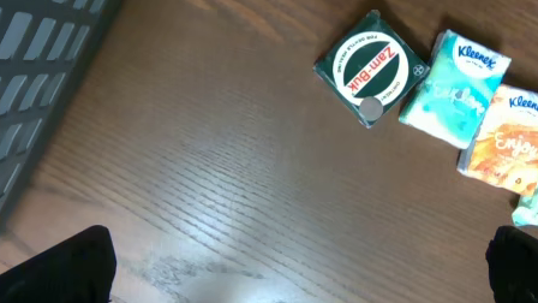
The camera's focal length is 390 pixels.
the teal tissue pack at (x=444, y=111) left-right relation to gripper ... right
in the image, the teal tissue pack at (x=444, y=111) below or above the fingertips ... above
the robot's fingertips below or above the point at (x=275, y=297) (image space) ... above
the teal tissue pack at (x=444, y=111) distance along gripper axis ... 0.18 meters
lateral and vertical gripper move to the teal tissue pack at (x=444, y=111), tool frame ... right 0.11 meters; down 0.05 meters
